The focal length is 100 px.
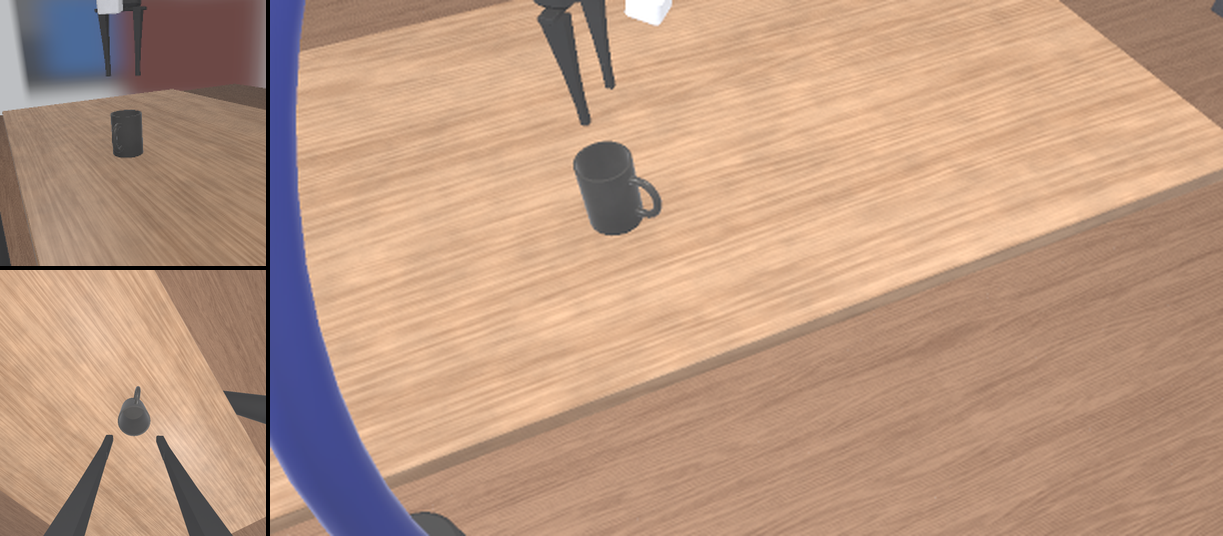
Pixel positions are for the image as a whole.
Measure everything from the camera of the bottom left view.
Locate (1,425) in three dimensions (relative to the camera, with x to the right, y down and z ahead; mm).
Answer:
(-391, 66, 301)

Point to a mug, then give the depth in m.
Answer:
(134, 416), 0.299 m

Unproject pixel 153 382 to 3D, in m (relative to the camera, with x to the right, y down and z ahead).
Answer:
(0.058, -0.058, 0.282)

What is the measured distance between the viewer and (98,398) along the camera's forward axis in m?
0.289

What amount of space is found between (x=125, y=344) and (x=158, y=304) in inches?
4.62

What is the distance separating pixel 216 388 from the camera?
0.290 meters

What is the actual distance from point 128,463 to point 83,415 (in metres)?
0.215

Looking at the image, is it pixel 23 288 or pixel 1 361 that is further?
pixel 1 361

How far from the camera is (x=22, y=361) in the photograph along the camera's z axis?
0.264 meters

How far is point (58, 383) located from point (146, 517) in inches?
22.69

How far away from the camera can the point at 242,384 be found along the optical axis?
1.067m

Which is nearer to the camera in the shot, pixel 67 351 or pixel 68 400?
pixel 67 351

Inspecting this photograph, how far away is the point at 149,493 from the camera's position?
372mm

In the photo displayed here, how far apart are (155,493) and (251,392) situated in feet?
4.786

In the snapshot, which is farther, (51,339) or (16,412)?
(16,412)

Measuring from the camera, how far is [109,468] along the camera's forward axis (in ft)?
1.127

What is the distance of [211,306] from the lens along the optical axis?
0.904m

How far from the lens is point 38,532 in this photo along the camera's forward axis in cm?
149.4
